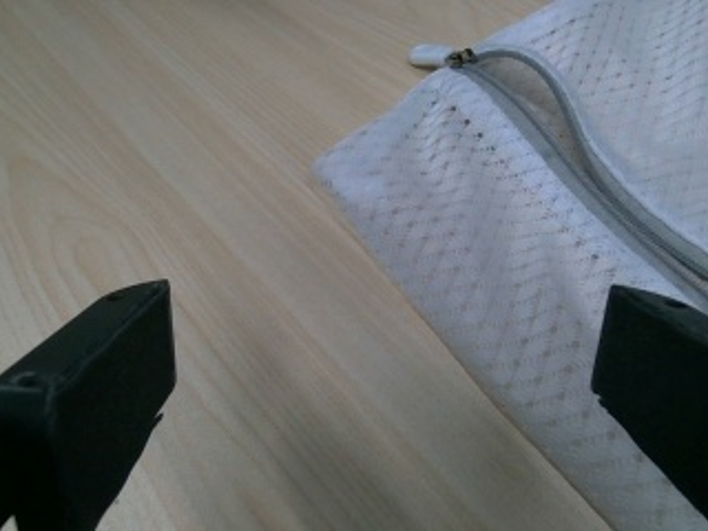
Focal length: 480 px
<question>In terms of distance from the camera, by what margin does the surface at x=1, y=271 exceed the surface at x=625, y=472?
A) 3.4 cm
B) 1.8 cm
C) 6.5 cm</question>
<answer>A</answer>
